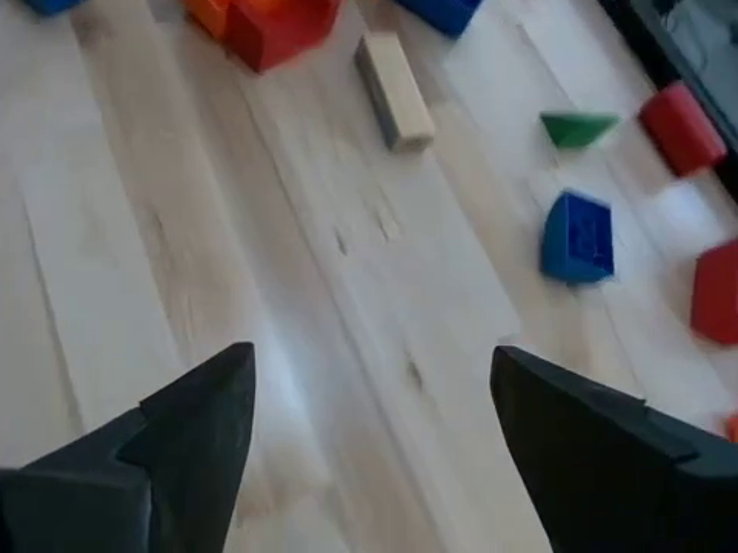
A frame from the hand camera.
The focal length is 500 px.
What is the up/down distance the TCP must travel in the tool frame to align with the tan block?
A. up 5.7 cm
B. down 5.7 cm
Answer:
A. up 5.7 cm
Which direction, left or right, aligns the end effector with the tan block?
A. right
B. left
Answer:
A. right
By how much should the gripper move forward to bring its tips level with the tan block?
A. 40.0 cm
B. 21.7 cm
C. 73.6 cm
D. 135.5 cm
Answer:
B. 21.7 cm
